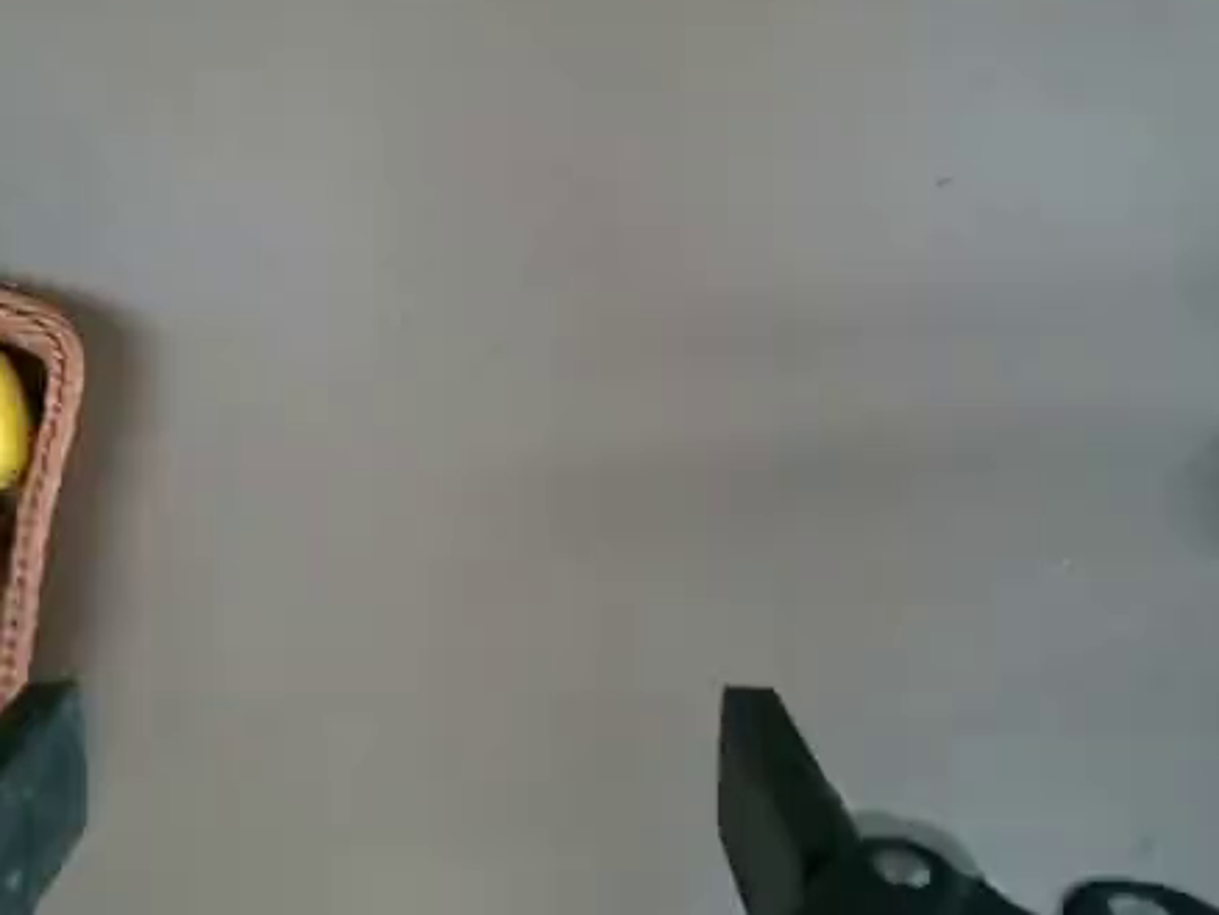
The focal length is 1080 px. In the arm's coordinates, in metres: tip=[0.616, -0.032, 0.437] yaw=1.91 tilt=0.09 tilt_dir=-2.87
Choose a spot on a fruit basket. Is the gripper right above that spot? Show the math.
Fruit basket: pixel (45, 476)
Going straight down, the gripper lands at: (461, 411)
Offset right in the image: about -0.208 m
Offset up in the image: about -0.027 m
Image right, in the arm's axes = (cos(yaw), sin(yaw)) = (cos(1.91), sin(1.91)) = (-0.333, 0.943)
Image up, in the arm's axes = (-sin(yaw), cos(yaw)) = (-0.943, -0.333)
Move = offset right * image right + offset up * image up = -0.208 * (-0.333, 0.943) + (-0.027) * (-0.943, -0.333) = (0.095, -0.187) m
Target = tip + move = (0.616, -0.032) + (0.095, -0.187) = (0.711, -0.219) m
Length of the move = sqrt(0.095^2 + (-0.187)^2) = 0.210 m
Lined up (within 0.02 m)? 0.210 >= 0.02, so no
